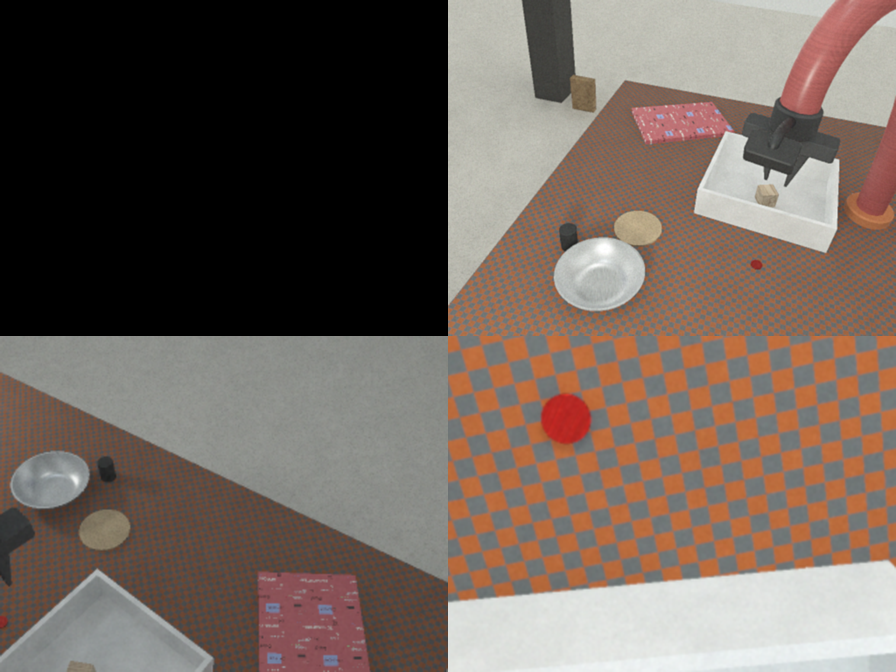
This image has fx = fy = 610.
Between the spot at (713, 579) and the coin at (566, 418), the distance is 9.6 centimeters.
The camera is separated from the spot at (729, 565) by 27.6 centimeters.
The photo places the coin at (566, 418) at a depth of 24.6 centimeters.
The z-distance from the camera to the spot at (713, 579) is 27.5 centimeters.
